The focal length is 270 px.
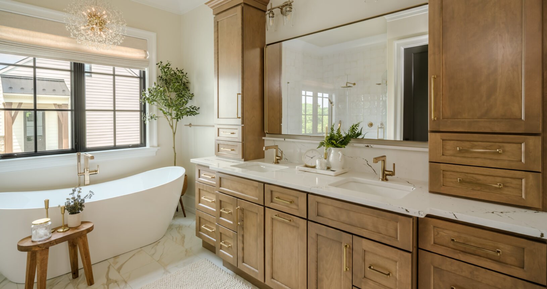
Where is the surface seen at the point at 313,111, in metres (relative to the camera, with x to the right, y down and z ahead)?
(0.35, -0.28, 2.37)

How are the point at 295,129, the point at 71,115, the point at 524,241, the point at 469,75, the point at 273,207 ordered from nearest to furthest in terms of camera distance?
the point at 524,241, the point at 469,75, the point at 273,207, the point at 295,129, the point at 71,115

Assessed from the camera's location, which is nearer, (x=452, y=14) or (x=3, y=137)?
(x=452, y=14)

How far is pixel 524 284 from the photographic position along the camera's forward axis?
1068 millimetres

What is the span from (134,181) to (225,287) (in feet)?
6.17

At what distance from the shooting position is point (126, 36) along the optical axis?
333cm

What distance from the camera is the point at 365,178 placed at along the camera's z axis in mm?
1897

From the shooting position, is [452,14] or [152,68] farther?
[152,68]

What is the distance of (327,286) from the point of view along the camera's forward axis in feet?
5.34

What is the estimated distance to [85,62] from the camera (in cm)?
309

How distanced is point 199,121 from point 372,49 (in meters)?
2.41

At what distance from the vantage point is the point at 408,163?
188cm

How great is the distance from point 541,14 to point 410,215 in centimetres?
103

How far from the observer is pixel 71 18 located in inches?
93.4

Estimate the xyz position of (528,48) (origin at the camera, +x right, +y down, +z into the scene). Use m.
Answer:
(1.12, -0.42, 1.20)

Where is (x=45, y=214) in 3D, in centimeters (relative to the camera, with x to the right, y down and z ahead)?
(-179, 55, 214)

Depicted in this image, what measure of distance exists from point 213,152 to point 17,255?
1997 millimetres

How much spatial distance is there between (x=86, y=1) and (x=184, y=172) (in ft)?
5.98

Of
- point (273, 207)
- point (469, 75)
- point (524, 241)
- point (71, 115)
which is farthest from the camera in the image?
point (71, 115)

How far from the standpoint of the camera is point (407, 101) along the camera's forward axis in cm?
181

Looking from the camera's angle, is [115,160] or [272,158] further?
[115,160]

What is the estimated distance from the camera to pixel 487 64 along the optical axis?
4.25 feet

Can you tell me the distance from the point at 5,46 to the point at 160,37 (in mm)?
1579
